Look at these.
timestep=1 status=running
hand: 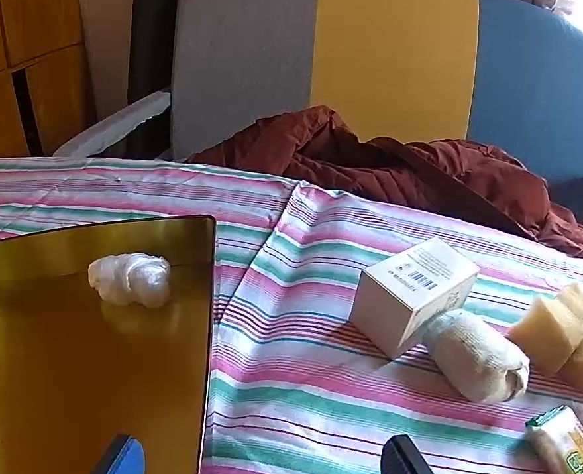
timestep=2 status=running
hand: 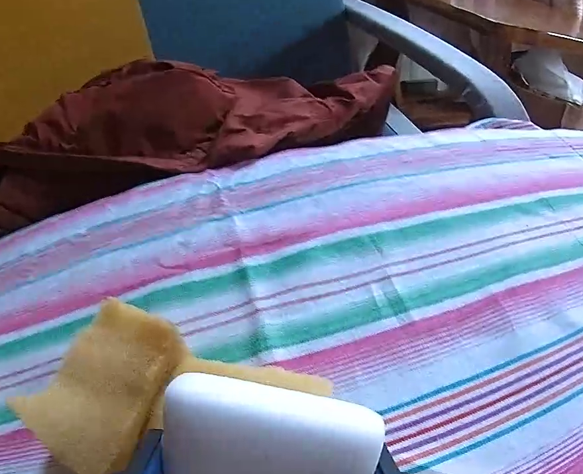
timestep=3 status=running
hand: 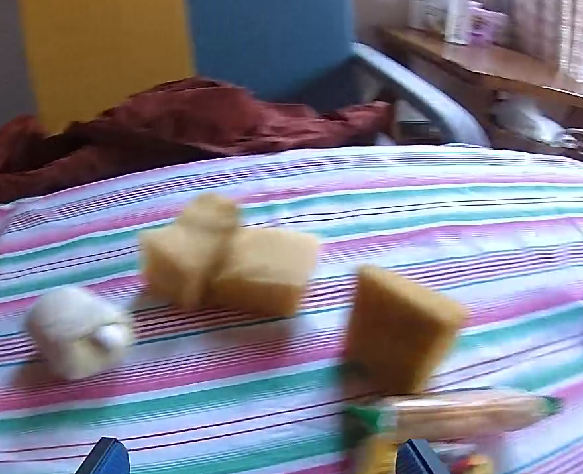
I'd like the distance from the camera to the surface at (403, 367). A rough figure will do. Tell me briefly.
212 millimeters from the camera.
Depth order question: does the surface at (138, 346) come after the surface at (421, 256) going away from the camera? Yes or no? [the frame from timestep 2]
no
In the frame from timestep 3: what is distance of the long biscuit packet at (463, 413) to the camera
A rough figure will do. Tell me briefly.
Maybe 170 millimeters.
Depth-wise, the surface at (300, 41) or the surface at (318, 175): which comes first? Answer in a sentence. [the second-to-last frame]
The surface at (318, 175) is nearer.
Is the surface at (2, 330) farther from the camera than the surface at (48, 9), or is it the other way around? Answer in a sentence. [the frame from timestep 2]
It would be the surface at (48, 9).
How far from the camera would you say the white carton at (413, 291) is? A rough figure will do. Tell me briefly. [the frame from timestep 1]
Roughly 272 millimeters from the viewpoint.
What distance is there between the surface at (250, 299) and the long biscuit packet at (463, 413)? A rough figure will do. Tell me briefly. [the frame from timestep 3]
About 156 millimeters.
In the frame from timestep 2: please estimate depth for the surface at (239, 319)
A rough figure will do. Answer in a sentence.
That's 206 millimeters.
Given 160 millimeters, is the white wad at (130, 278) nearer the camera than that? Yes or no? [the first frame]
no
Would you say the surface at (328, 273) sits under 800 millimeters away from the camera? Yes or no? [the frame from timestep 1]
yes
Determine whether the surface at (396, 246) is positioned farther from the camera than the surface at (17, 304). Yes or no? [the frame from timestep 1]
yes
